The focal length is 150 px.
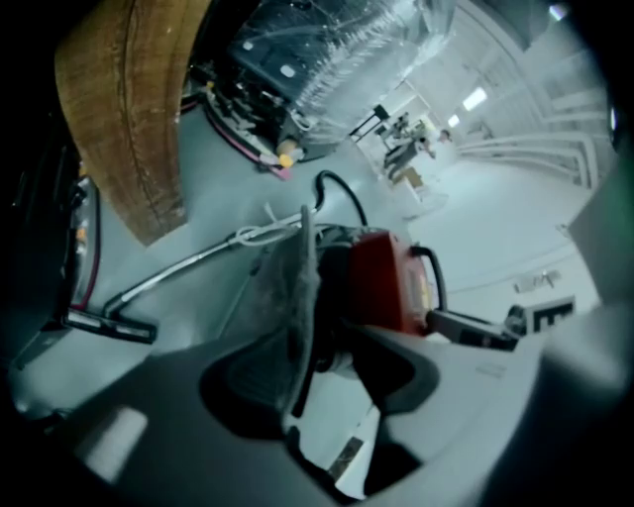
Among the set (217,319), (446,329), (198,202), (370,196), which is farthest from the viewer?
(370,196)

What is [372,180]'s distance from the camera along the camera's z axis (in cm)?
150.5

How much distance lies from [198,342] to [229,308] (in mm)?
130

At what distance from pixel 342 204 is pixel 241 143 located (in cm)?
65.5

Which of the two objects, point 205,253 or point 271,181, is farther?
point 271,181

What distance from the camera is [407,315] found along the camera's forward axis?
0.140m

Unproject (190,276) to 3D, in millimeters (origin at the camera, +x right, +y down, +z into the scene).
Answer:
(-354, 63, 343)

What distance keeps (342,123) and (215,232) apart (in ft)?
2.426

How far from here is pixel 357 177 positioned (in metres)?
1.229

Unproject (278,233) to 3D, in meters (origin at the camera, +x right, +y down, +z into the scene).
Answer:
(-0.139, -0.076, 0.526)

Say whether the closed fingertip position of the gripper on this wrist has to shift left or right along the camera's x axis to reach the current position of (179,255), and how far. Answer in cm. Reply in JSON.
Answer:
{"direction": "left", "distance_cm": 40.2}

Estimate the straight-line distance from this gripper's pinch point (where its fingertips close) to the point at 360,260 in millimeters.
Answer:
94

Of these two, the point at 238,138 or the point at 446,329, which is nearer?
the point at 446,329

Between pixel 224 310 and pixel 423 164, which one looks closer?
pixel 224 310

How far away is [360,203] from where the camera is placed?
102.8cm

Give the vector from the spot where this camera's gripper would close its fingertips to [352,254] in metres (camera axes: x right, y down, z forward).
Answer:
(0.037, -0.052, 0.081)

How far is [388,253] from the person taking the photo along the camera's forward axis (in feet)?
0.529

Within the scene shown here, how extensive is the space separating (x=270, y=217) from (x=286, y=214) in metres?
0.114

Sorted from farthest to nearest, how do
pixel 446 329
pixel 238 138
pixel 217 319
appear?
1. pixel 238 138
2. pixel 217 319
3. pixel 446 329

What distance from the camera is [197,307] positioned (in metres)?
0.334

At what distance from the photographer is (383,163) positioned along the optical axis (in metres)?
3.215

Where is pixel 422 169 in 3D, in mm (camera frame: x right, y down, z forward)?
(2962, -2391, 3392)

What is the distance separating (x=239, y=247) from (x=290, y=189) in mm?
387

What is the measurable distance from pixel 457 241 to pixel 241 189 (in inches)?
74.96

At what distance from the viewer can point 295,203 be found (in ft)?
2.203

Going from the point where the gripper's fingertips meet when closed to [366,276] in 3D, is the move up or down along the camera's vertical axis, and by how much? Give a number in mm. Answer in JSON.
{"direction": "up", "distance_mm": 27}

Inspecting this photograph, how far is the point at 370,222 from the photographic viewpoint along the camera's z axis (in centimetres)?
111.6
